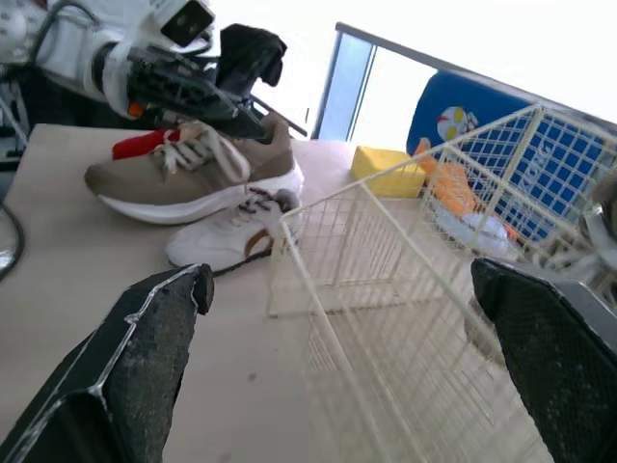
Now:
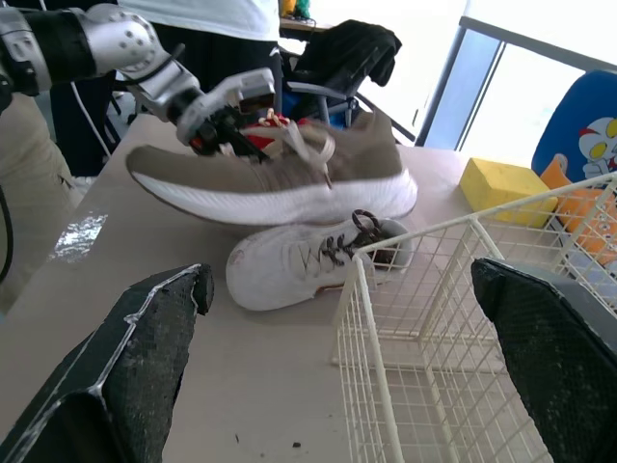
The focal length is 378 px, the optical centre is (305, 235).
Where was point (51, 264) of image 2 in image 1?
out of view
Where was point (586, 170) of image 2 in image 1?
hidden
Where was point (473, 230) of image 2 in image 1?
[363, 191]
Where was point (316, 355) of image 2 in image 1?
[255, 311]
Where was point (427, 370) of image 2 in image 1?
[343, 309]
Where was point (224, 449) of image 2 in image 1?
[193, 389]
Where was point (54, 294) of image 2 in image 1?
out of view
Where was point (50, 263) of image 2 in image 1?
out of view
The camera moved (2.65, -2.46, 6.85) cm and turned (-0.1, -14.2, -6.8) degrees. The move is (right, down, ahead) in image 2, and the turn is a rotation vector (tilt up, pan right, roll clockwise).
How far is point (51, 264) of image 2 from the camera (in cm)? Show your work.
In image 1: out of view, so can't triangulate
Estimated depth ≈ 34.9 cm
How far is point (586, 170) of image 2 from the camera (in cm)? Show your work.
In image 1: hidden, so can't triangulate
Estimated depth ≈ 53.7 cm
